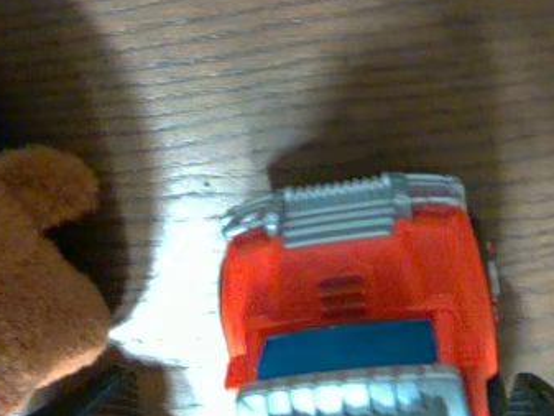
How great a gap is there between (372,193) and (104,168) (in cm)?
7.9

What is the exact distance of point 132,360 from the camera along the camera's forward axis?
169mm

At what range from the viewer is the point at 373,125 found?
133mm

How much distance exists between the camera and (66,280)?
138mm

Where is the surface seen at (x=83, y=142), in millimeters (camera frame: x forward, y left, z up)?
(148, 52, 18)

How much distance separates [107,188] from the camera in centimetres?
15.1

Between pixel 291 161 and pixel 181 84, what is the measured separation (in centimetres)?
3.4

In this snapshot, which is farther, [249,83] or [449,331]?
[249,83]

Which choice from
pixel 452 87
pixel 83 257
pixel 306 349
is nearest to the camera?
pixel 306 349

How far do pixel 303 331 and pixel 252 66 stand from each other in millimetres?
69

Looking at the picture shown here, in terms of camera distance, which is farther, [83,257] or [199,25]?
[83,257]

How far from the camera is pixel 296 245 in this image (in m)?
0.103

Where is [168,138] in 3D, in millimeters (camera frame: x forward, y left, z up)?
(143, 28, 18)

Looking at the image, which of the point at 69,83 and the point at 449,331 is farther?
the point at 69,83

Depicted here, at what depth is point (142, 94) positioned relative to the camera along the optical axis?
0.141 m

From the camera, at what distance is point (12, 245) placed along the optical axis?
0.409 feet

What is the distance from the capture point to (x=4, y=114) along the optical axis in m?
0.149

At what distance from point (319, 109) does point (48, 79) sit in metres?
0.071

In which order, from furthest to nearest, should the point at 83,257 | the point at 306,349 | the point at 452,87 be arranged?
the point at 83,257, the point at 452,87, the point at 306,349

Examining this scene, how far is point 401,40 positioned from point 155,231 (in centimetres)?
8.3

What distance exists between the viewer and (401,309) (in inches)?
3.81

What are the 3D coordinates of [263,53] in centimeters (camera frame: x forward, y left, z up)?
(13.2, 0.3, 3.8)

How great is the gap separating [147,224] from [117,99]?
35mm
